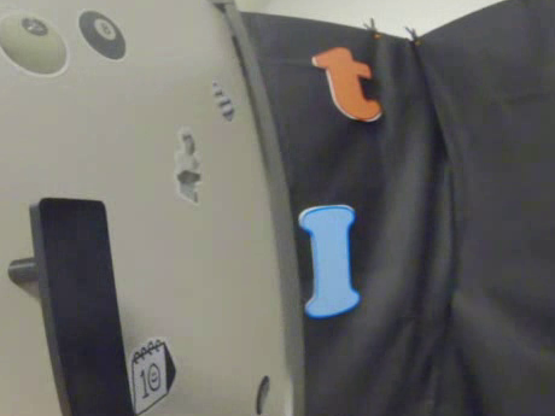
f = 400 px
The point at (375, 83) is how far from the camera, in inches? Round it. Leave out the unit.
47
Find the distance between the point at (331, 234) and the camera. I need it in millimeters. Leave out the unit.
1063
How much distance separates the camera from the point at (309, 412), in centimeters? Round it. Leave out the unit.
100
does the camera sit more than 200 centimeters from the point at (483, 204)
nope
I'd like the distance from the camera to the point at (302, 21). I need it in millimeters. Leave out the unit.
1148
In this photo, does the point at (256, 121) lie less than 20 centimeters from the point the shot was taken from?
nope
